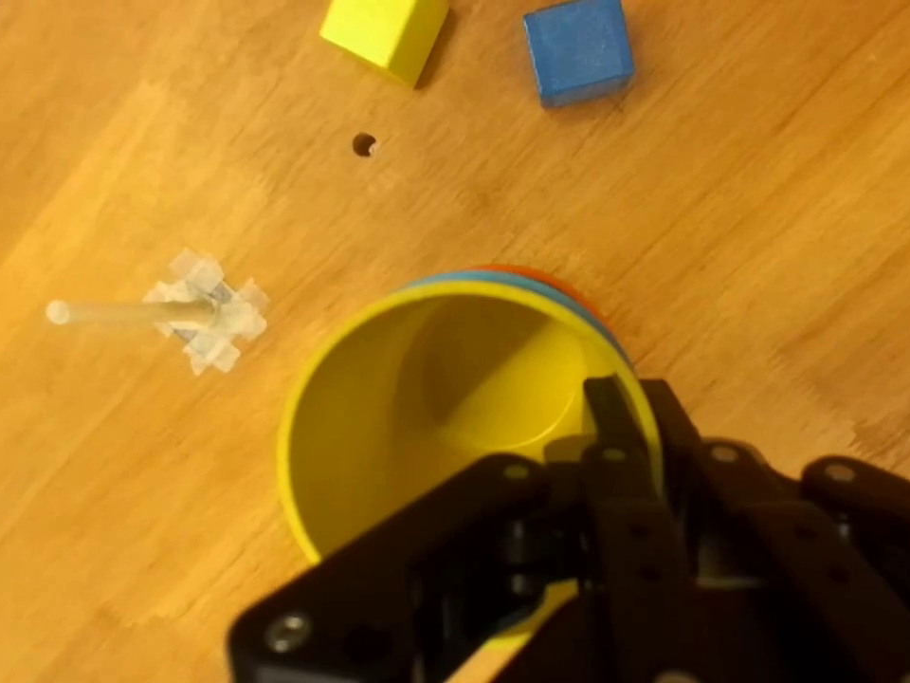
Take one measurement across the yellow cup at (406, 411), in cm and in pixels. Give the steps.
Real size ≈ 7.8 cm
Edges: (278, 438), (630, 366)
Apparent size = √((630 - 278)² + (438 - 366)²) = 359 px
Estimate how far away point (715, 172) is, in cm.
27.3
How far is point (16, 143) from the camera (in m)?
0.297
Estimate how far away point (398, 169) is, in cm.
28.4
